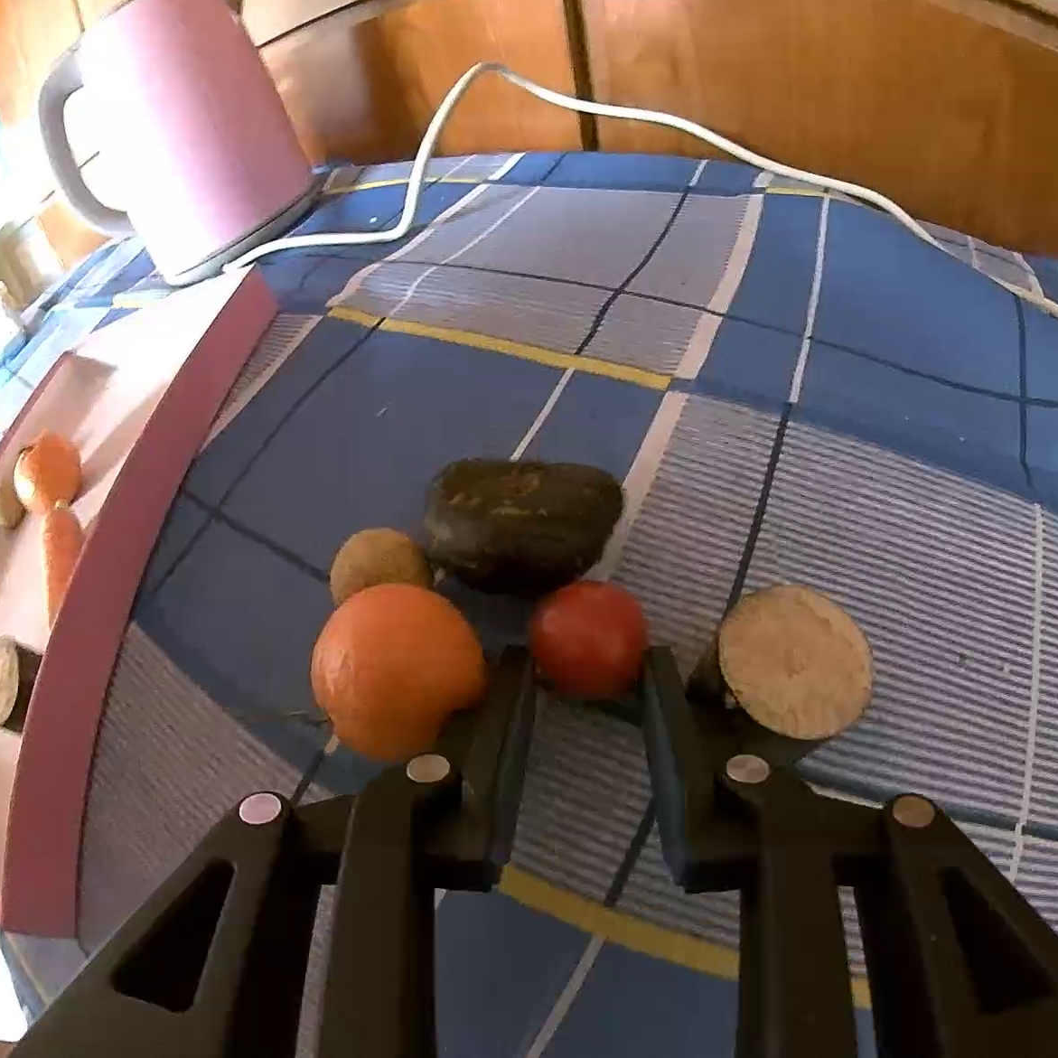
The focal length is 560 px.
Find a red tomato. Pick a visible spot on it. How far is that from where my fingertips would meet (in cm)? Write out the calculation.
Where the fingertips would meet: at (590, 667), depth ≈ 12.9 cm
Red tomato: at (590, 639), depth ≈ 10.8 cm
Forward = object depth − fingertip depth = 10.8 − 12.9 = -2.1 cm
Right of the fingertips ≈ 0.0 cm
Down from the fingertips ≈ -1.2 cm
Total distance = √(forward² + right² + down²) = √((-2.1)² + 0.0² + (-1.2)²) = 2.4 cm
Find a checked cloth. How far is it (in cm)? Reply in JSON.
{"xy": [915, 444], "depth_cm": 15.8}
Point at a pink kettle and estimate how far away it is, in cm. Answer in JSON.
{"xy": [192, 119], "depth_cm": 22.0}
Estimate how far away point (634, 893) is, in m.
0.097
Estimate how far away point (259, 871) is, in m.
0.051
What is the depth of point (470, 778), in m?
0.075
